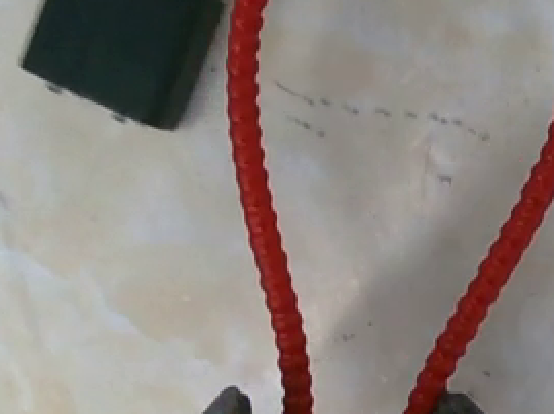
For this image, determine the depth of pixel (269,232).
about 13.9 centimeters
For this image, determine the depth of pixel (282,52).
about 18.4 centimeters
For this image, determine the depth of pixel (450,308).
about 17.5 centimeters
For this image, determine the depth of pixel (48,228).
about 20.3 centimeters
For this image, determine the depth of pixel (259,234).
about 13.9 centimeters
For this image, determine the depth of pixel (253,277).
about 18.8 centimeters
